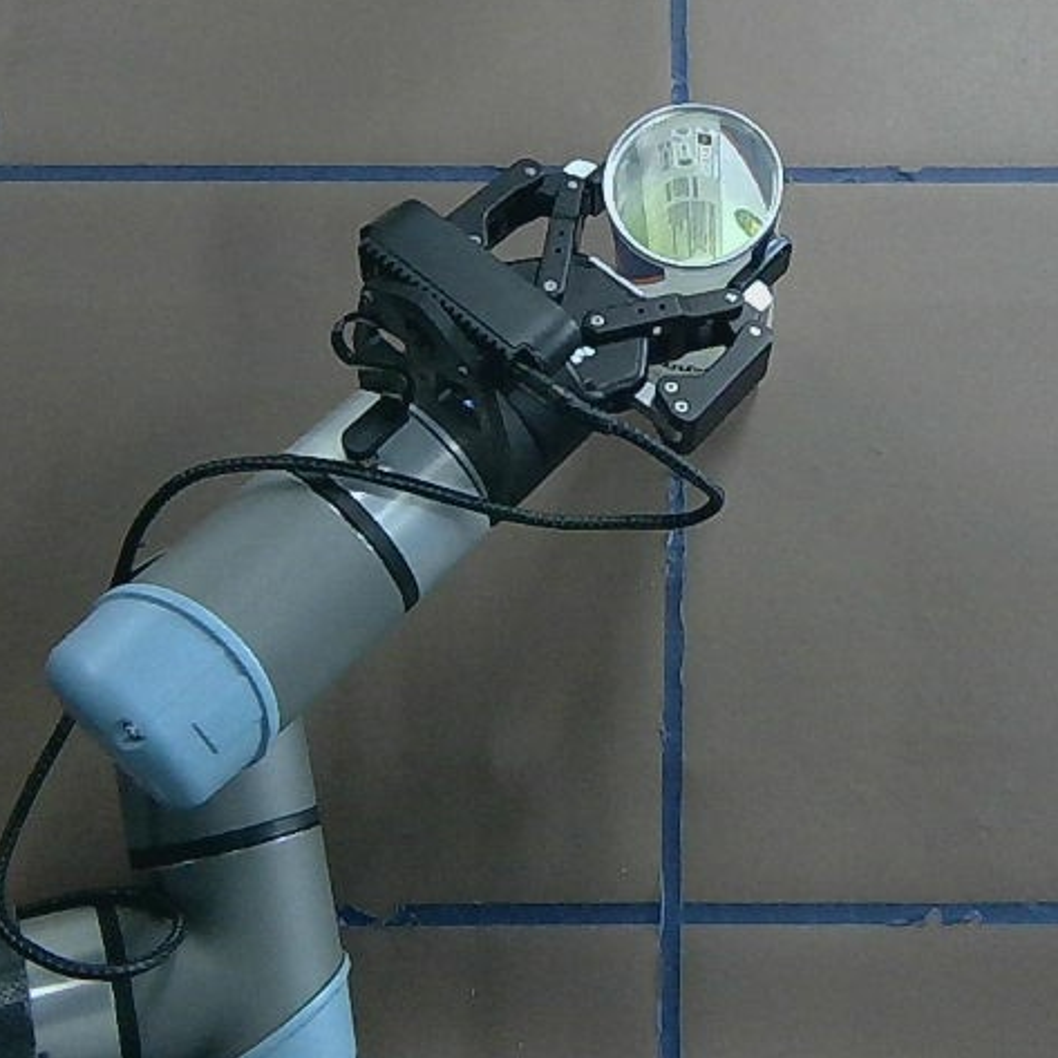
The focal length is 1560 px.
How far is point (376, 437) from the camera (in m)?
0.567
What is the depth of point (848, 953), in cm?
74.9
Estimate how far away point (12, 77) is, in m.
0.913
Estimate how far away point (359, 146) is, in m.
0.901
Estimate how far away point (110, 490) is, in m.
0.827
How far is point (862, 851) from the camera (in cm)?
76.6
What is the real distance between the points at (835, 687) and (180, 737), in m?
0.369
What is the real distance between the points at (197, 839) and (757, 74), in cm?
52.7
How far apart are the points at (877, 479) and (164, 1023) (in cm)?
42.5
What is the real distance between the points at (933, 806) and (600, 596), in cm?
19.8
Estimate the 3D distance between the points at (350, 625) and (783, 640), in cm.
30.2
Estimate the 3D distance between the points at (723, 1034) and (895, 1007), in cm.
8.2
